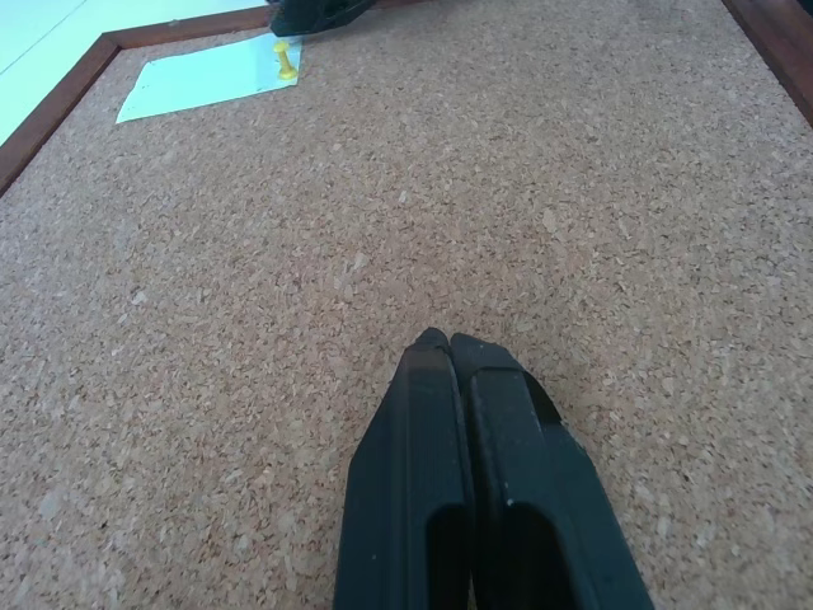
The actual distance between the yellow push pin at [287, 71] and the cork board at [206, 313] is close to twelve centimetres.
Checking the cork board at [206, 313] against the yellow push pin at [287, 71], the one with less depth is the cork board.
